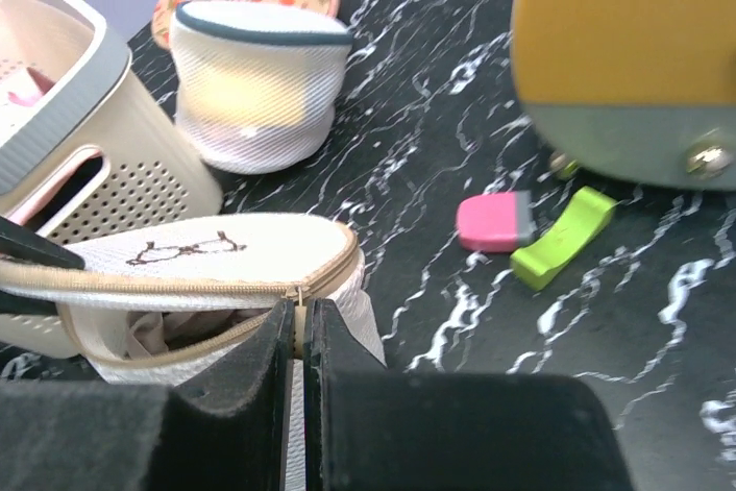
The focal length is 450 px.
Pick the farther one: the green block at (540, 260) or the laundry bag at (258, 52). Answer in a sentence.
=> Ranking the green block at (540, 260) and the laundry bag at (258, 52) by depth, the farther comes out as the laundry bag.
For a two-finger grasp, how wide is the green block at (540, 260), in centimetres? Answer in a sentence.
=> The green block at (540, 260) measures 2.5 centimetres across.
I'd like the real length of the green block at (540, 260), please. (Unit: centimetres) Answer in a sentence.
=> The longest visible dimension of the green block at (540, 260) is 8.2 centimetres.
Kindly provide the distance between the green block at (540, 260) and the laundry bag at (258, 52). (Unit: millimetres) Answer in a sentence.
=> The estimated distance from the laundry bag at (258, 52) to the green block at (540, 260) is 278 millimetres.
